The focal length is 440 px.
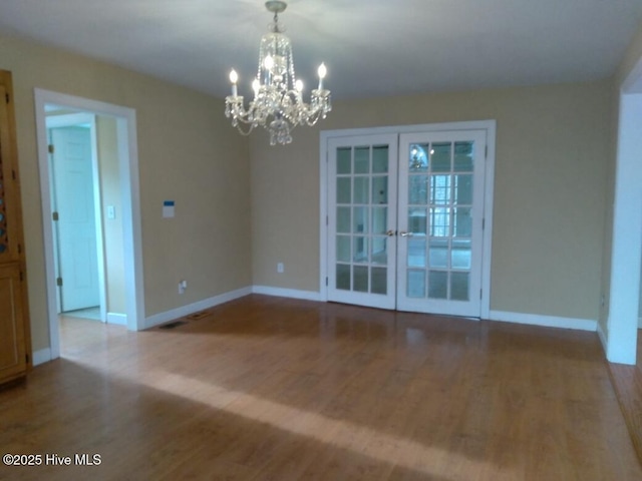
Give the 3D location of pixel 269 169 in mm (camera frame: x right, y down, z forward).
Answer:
(-672, -920, 5777)

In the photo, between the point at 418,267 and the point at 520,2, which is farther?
the point at 418,267

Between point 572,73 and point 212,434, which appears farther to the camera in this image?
point 572,73

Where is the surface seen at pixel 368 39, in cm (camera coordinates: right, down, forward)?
(34, -144, 318)

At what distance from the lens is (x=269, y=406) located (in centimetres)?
280

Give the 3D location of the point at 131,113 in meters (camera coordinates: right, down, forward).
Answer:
(-1.76, -1.18, 4.14)

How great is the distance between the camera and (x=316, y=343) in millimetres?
4008

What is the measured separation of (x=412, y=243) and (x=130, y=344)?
306 cm

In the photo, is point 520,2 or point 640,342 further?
point 640,342

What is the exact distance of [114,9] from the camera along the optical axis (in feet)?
8.84

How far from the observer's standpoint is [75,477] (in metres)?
2.09

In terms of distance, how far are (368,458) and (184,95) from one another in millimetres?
3986

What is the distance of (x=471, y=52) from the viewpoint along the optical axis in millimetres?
3457

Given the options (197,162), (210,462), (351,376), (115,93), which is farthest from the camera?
(197,162)

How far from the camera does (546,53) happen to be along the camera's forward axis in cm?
345

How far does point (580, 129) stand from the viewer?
169 inches

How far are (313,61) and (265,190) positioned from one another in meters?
2.37

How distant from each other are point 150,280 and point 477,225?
3423 millimetres

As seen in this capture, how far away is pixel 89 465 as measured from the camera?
219 cm

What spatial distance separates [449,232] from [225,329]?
8.44 ft

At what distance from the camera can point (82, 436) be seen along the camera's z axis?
2.45 meters

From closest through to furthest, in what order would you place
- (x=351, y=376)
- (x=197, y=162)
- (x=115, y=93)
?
(x=351, y=376), (x=115, y=93), (x=197, y=162)

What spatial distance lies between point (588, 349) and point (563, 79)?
8.15ft
